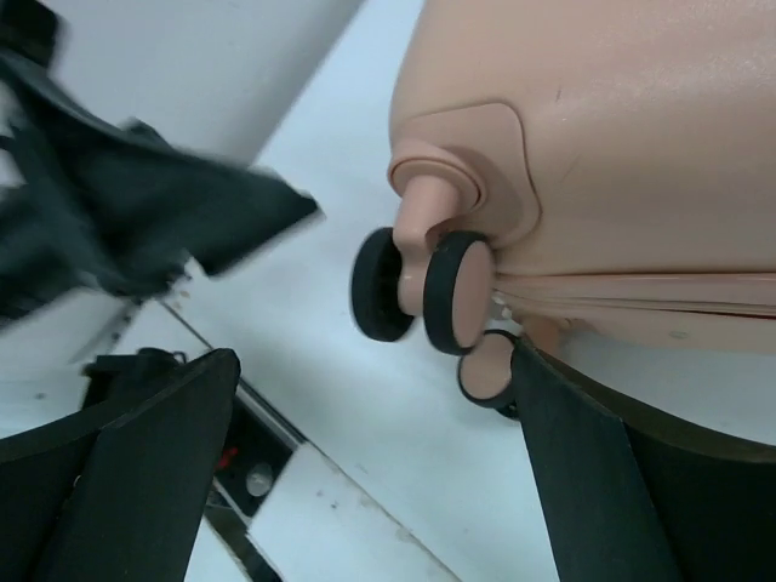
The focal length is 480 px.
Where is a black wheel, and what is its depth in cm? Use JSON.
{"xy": [378, 315], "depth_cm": 21.3}
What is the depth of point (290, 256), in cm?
56.4
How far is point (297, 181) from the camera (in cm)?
62.4
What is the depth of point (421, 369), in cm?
40.8
